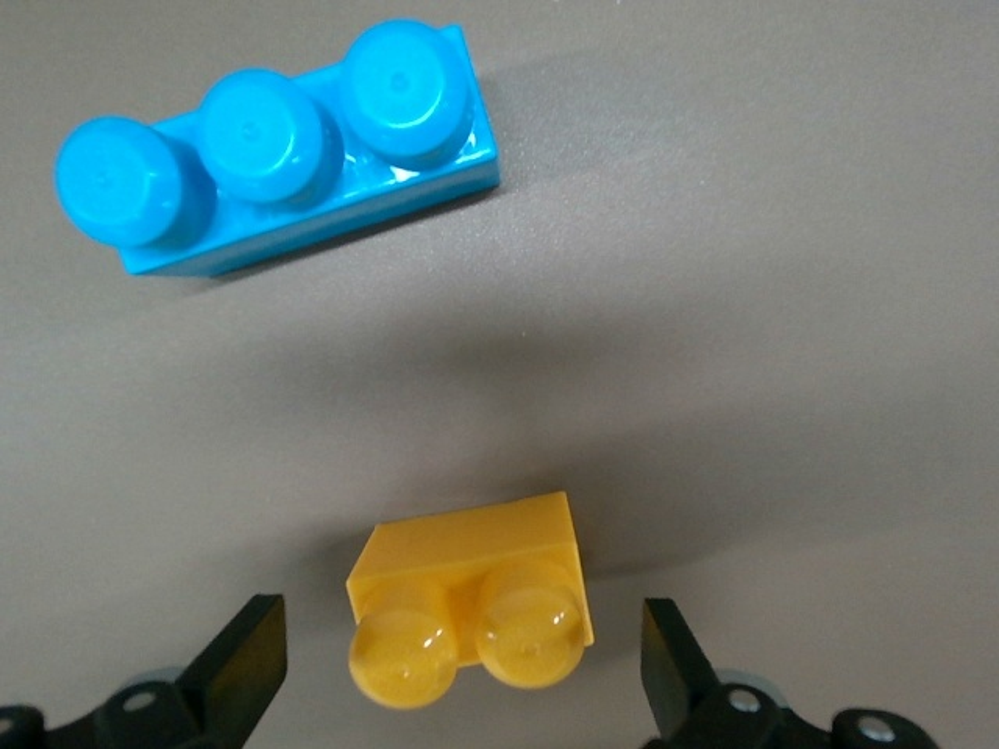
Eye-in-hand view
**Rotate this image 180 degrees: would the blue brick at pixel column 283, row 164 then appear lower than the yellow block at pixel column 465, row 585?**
yes

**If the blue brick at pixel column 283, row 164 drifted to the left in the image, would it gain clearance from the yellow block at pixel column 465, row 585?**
yes

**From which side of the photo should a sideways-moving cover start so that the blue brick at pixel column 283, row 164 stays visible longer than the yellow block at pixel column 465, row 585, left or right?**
right

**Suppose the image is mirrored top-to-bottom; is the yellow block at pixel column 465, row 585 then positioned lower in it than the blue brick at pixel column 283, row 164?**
no

